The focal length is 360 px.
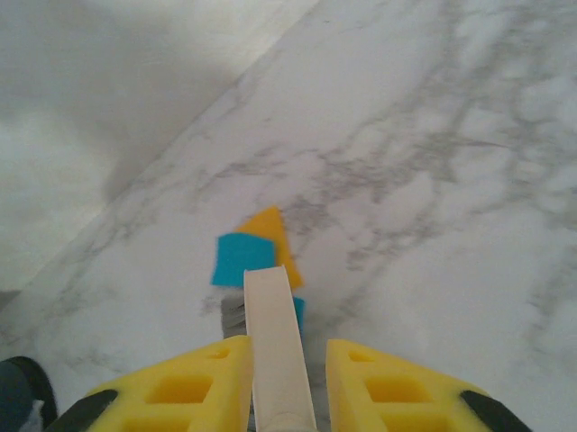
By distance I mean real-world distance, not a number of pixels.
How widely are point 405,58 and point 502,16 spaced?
54mm

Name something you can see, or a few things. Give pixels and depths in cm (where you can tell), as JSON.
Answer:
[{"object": "grey bristles", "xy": [232, 312]}, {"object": "blue scrap", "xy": [242, 259], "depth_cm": 24.6}, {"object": "orange scrap", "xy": [269, 229], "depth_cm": 24.3}]

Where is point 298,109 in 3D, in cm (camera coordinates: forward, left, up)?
(26.0, -0.8, 8.1)

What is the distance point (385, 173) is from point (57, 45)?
0.231 meters

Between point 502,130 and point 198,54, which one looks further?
point 198,54

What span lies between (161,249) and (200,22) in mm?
181

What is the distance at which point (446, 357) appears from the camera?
0.538 feet

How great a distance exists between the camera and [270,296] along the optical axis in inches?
6.52

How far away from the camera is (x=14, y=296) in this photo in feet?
1.403

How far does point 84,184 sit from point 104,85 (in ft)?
0.367

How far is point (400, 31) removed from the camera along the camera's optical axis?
23.1cm

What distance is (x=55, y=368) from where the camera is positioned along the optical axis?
33.7cm

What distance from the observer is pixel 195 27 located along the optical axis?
26.1 centimetres

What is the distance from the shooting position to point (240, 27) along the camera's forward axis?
275mm

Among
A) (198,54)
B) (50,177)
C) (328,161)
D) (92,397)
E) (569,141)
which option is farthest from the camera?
(50,177)

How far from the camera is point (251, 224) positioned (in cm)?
25.3

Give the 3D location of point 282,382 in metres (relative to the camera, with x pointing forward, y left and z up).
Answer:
(0.134, 0.002, -0.062)

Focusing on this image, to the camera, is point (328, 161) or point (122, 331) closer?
point (328, 161)
